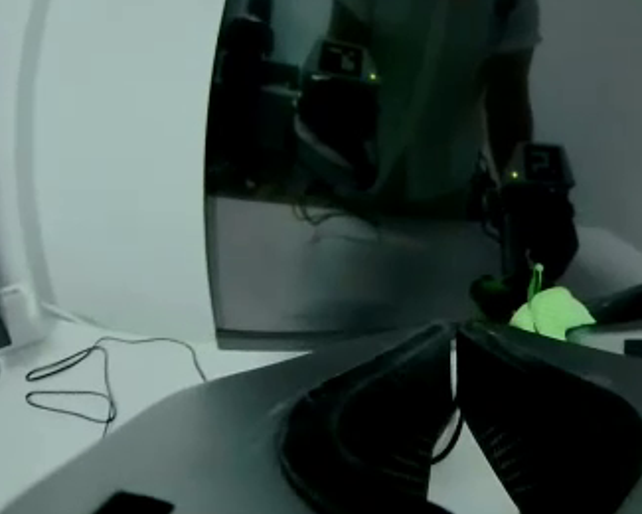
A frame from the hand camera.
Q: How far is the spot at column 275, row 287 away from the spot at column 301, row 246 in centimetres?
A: About 3.5 cm
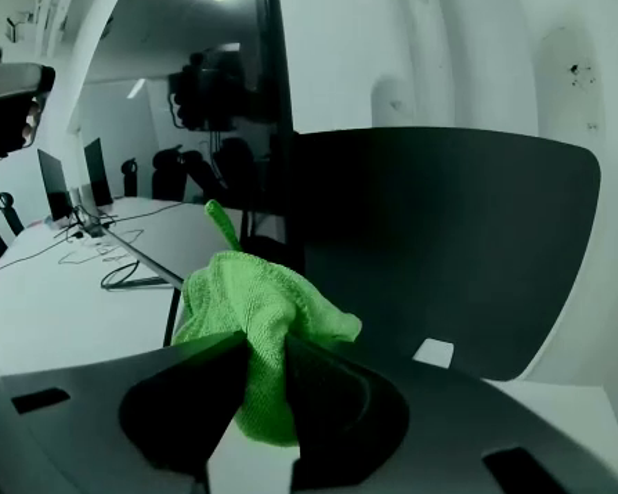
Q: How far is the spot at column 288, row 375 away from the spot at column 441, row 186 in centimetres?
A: About 17.0 cm
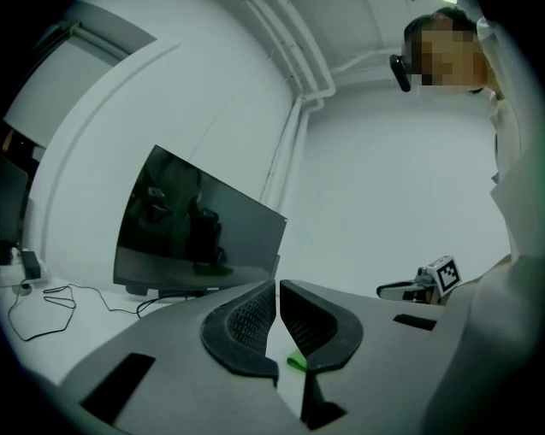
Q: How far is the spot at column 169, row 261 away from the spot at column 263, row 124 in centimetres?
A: About 103.4 cm
